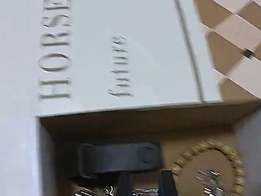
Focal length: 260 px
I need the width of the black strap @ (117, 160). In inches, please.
0.7 in
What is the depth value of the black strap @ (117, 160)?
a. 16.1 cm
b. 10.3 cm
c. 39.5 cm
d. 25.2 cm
a.
